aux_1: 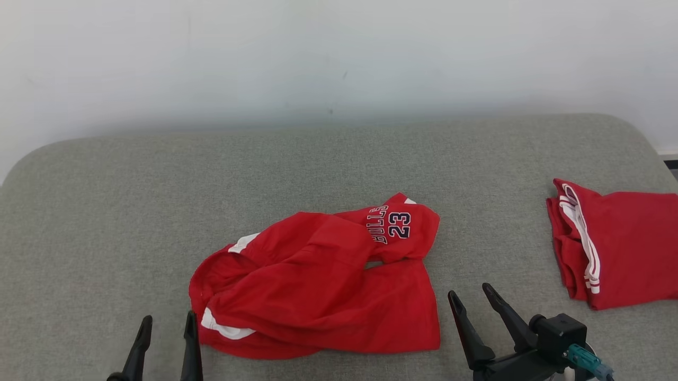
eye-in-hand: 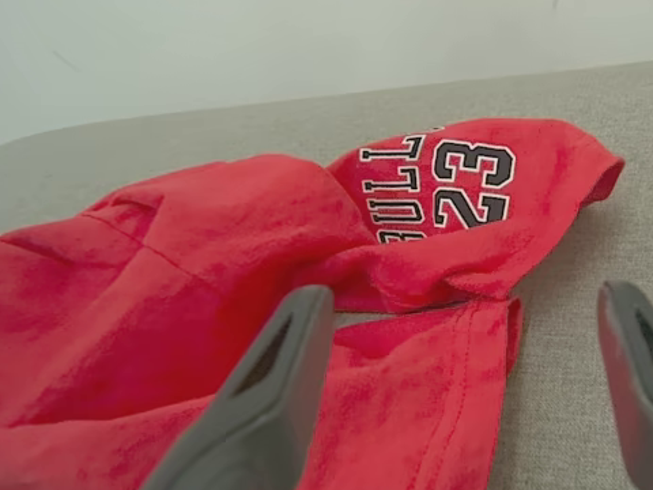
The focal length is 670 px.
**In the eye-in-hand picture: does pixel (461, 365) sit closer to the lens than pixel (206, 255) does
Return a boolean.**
true

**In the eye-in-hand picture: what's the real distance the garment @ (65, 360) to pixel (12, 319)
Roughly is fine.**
3 centimeters

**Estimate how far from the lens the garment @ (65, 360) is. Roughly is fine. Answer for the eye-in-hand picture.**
23 centimeters

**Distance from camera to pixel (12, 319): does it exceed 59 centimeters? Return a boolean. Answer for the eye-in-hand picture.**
false

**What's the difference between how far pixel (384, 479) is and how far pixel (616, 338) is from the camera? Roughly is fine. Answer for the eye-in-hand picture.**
8 centimeters

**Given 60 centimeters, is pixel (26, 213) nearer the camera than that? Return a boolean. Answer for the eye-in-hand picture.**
true

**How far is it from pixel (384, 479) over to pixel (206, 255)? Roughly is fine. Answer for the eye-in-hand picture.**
10 centimeters

